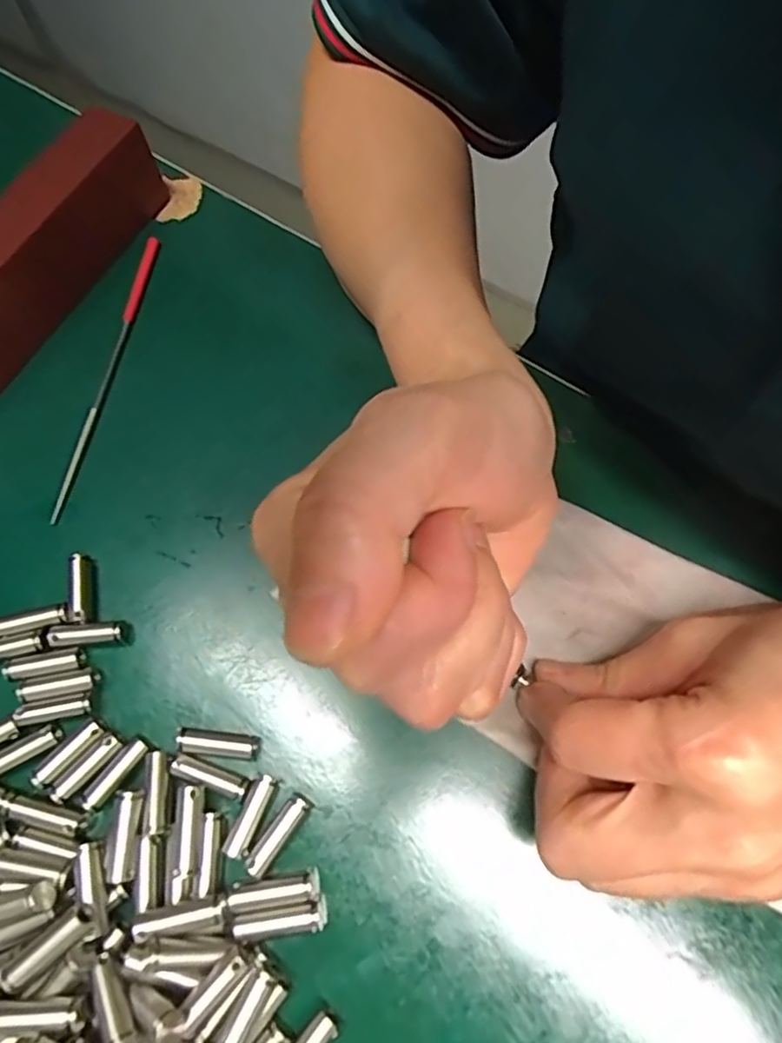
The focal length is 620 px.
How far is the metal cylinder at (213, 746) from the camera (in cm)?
20.1
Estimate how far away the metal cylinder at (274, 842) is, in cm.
19.1
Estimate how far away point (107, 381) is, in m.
0.255
